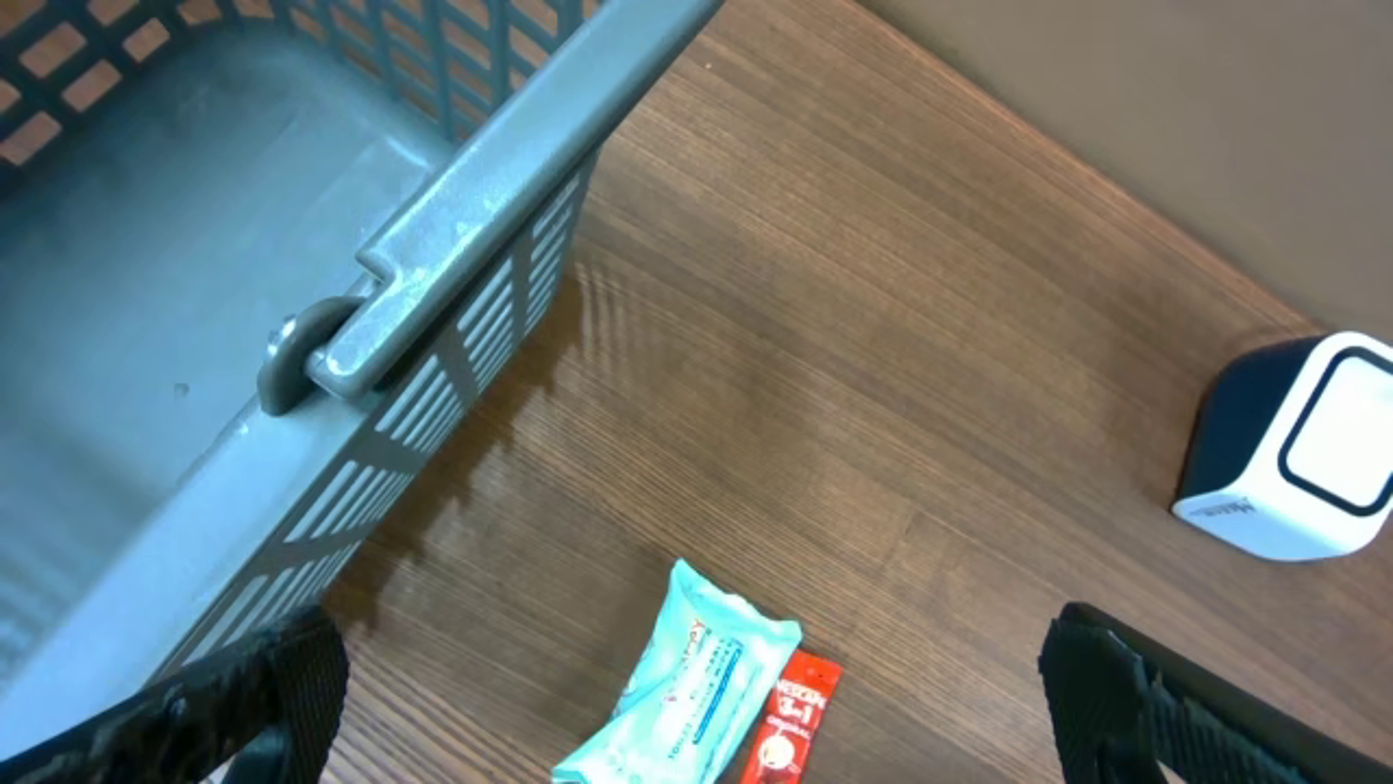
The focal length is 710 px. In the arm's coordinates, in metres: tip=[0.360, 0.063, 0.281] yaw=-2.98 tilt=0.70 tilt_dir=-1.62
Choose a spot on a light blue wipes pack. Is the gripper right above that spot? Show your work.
Light blue wipes pack: pixel (719, 652)
Spot straight below the gripper: (597, 579)
Error right in the image ≈ 0.063 m
Error up in the image ≈ -0.035 m
Image right, in the arm's axes = (cos(yaw), sin(yaw)) = (cos(-2.98), sin(-2.98)) = (-0.987, -0.161)
Image up, in the arm's axes = (-sin(yaw), cos(yaw)) = (0.161, -0.987)
Move = error right × image right + error up × image up = 0.063 × (-0.987, -0.161) + (-0.035) × (0.161, -0.987) = (-0.068, 0.024) m
Target = tip + move = (0.360, 0.063) + (-0.068, 0.024) = (0.292, 0.087) m
Distance to move = √((-0.068)² + 0.024²) = 0.072 m
Lined up (within 0.02 m)? 0.072 ≥ 0.02, so no
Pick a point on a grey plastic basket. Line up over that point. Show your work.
Grey plastic basket: pixel (233, 155)
Spot straight below the gripper: (597, 579)
Error right in the image ≈ -0.198 m
Error up in the image ≈ 0.213 m
Image right, in the arm's axes = (cos(yaw), sin(yaw)) = (cos(-2.98), sin(-2.98)) = (-0.987, -0.161)
Image up, in the arm's axes = (-sin(yaw), cos(yaw)) = (0.161, -0.987)
Move = error right × image right + error up × image up = -0.198 × (-0.987, -0.161) + 0.213 × (0.161, -0.987) = (0.230, -0.178) m
Target = tip + move = (0.360, 0.063) + (0.230, -0.178) = (0.590, -0.115) m
Distance to move = √(0.230² + (-0.178)²) = 0.291 m
Lined up before the move (within 0.02 m)? 0.291 ≥ 0.02, so no
